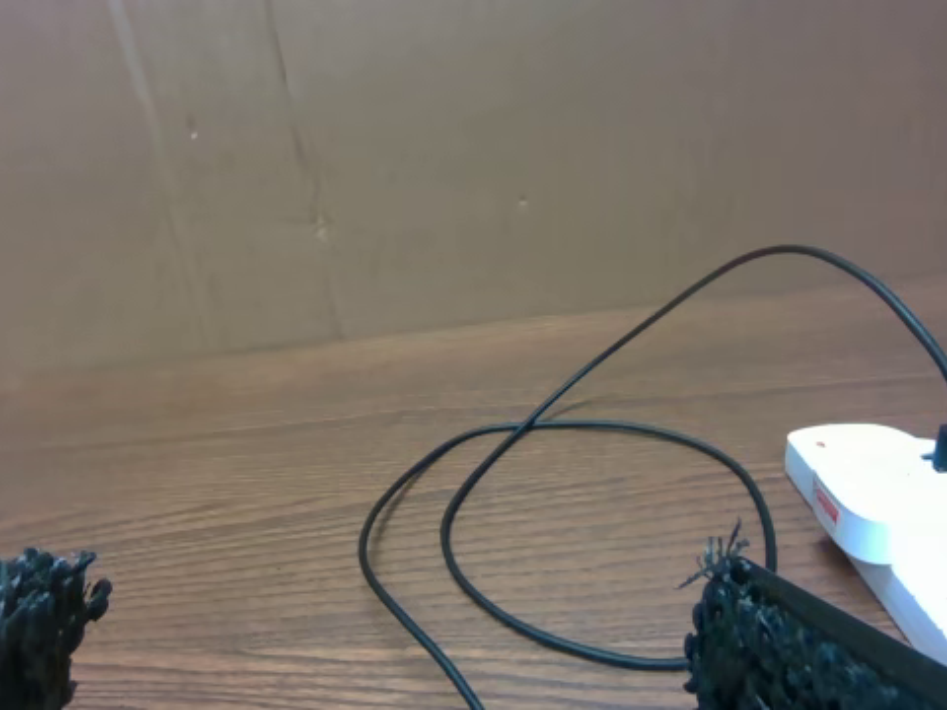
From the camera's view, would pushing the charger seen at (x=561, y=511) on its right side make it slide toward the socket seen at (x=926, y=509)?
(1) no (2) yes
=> 1
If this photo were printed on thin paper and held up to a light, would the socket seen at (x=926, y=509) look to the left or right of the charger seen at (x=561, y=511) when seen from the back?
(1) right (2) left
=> 2
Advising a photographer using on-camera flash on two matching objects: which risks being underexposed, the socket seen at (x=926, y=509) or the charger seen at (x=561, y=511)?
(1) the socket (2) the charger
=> 2
